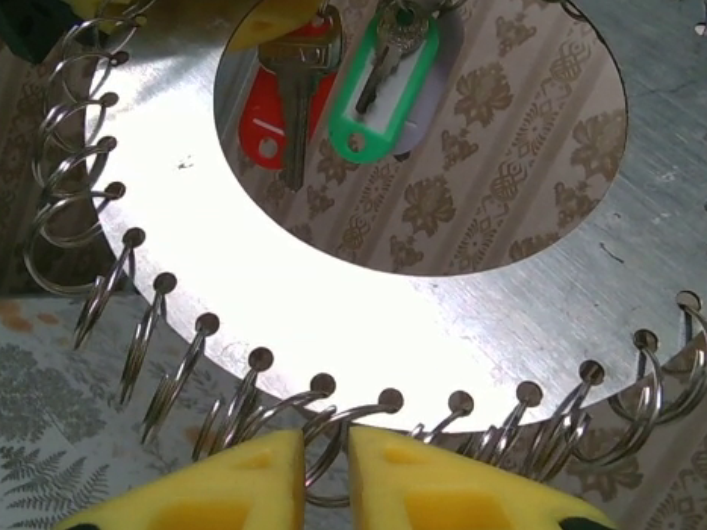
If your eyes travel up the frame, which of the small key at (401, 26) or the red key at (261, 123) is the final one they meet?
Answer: the small key
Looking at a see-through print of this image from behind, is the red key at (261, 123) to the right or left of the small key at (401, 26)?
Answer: right
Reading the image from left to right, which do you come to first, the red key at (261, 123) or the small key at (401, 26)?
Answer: the red key
